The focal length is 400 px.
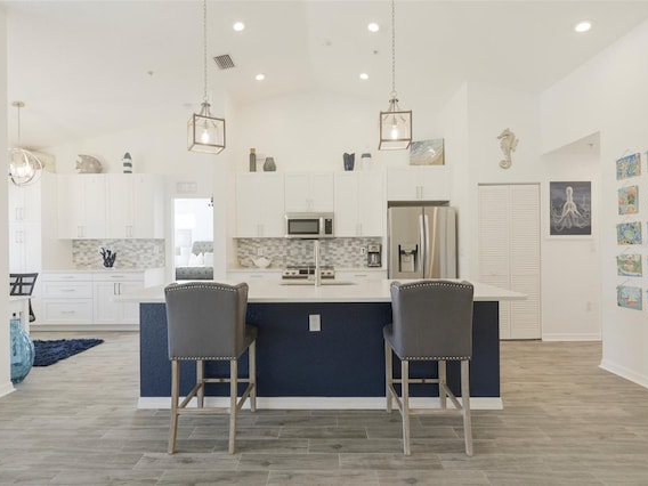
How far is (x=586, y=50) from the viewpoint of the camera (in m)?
3.98

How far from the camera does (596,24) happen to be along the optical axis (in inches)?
141

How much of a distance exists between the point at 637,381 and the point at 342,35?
4394 millimetres

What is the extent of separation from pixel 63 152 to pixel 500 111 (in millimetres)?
6305

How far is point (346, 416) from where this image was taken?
2833 mm

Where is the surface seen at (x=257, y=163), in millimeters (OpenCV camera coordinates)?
(-1005, -1190, 6029)

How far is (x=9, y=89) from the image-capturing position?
4569mm

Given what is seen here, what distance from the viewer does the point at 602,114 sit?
3970 mm

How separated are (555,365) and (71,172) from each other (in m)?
6.95

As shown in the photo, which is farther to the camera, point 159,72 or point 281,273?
point 281,273

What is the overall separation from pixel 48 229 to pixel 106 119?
5.91ft

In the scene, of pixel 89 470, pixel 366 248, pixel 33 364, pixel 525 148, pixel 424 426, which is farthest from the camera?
pixel 366 248

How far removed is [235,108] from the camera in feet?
19.5

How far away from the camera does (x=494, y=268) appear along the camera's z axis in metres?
5.00

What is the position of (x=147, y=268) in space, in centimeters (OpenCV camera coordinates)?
(-259, 38, 587)

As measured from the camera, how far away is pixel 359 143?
239 inches

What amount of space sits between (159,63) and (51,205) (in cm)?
288

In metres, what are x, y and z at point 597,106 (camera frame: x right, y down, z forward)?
(2.69, -1.35, 4.04)

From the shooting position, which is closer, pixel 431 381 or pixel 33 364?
pixel 431 381

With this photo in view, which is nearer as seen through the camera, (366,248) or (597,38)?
(597,38)

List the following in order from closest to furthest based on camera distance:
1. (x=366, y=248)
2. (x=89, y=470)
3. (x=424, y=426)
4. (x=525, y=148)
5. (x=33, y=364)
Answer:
(x=89, y=470) < (x=424, y=426) < (x=33, y=364) < (x=525, y=148) < (x=366, y=248)

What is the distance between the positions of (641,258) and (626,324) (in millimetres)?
637

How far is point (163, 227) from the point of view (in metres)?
6.00
